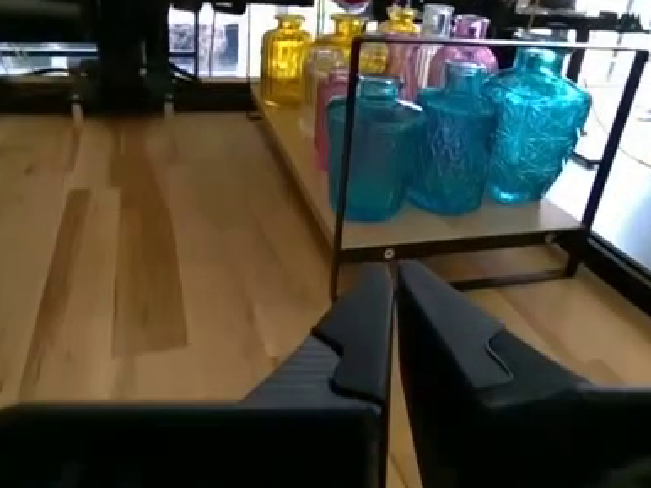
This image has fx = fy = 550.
Q1. If a banner gradually covered the image from the bottom up, which of the teal-blue vase seen at (542,105) or the pink vase seen at (471,24) would be hidden first?
Options: the pink vase | the teal-blue vase
A1. the teal-blue vase

Q2. If the items were listed from top to bottom as they appear in the image, would the blue vase seen at (459,113) come before the pink vase seen at (471,24)?
Options: no | yes
A2. no

